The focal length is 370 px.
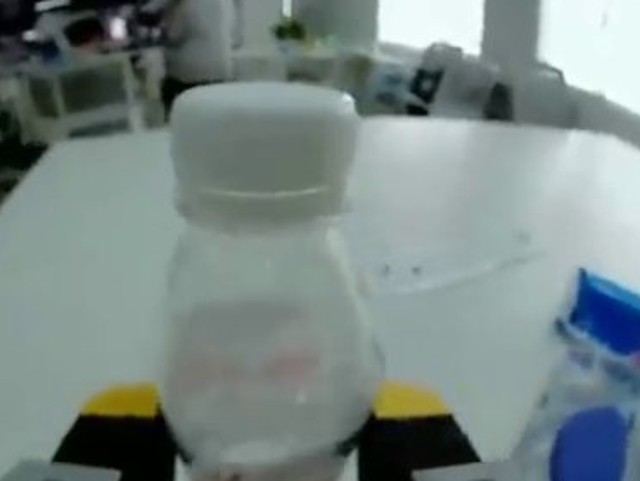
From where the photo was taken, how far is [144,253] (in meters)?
0.342

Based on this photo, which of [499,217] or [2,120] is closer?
[499,217]

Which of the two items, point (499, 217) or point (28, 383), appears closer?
point (28, 383)

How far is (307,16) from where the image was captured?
5.159 metres

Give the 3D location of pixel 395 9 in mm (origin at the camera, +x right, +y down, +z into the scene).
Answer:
(952, -2575, 3522)

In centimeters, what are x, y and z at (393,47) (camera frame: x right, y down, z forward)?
(87.2, -207.9, 358.5)

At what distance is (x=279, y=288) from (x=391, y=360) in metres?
0.222

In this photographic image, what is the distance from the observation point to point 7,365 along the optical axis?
7.66 inches

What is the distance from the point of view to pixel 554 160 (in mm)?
798

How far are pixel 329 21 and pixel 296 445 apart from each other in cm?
566.6

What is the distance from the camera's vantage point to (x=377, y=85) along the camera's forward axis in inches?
103.72

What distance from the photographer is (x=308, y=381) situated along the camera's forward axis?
2.73 inches

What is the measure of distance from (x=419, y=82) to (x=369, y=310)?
2414 mm

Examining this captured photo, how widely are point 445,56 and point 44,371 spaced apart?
2.599 m

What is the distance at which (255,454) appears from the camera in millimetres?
72

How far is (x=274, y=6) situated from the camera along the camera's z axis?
456.1cm

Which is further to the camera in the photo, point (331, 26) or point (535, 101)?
point (331, 26)
